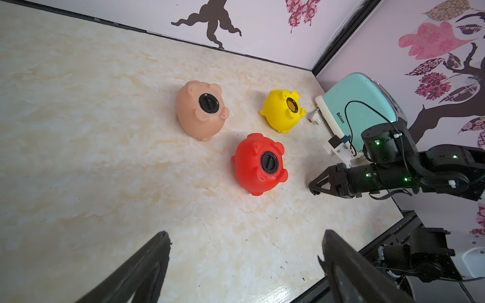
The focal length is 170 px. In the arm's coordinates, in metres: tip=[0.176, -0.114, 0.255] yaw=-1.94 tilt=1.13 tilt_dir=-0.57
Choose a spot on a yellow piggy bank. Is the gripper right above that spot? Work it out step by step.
Yellow piggy bank: pixel (283, 112)
Spot straight below the gripper: (186, 262)
Error right in the image ≈ 0.185 m
Error up in the image ≈ 0.318 m
Image right, in the arm's axes = (cos(yaw), sin(yaw)) = (cos(-1.94), sin(-1.94)) = (-0.361, -0.933)
Image up, in the arm's axes = (-sin(yaw), cos(yaw)) = (0.933, -0.361)
Move = error right · image right + error up · image up = 0.185 · (-0.361, -0.933) + 0.318 · (0.933, -0.361) = (0.230, -0.287) m
Goal = tip + move = (0.176, -0.114) + (0.230, -0.287) = (0.406, -0.401) m
Distance to move = √(0.230² + (-0.287)²) = 0.368 m
Lined up (within 0.02 m)? 0.368 ≥ 0.02, so no
